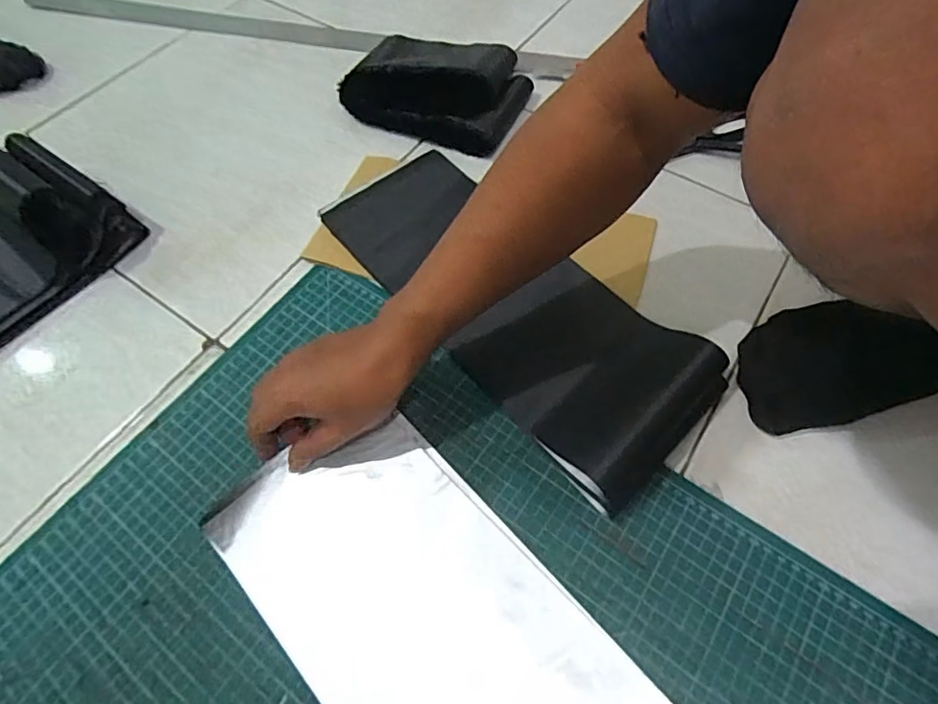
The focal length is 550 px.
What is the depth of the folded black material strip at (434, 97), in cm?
62.9
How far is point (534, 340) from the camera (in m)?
0.471
